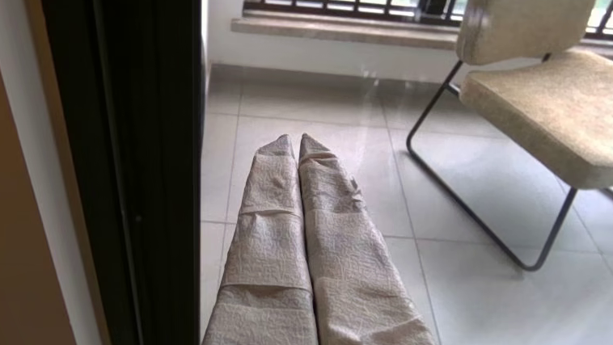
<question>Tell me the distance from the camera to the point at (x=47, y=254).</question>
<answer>466 mm</answer>
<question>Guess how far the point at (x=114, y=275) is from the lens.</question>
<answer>615 mm</answer>
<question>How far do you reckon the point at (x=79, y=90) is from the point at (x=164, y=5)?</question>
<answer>108 mm</answer>
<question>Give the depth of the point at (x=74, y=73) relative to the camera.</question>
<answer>442 mm</answer>
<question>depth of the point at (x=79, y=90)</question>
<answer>452 mm</answer>
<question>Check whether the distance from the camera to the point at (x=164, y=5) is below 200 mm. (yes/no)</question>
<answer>No</answer>
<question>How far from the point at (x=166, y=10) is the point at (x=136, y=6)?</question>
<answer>27 mm</answer>
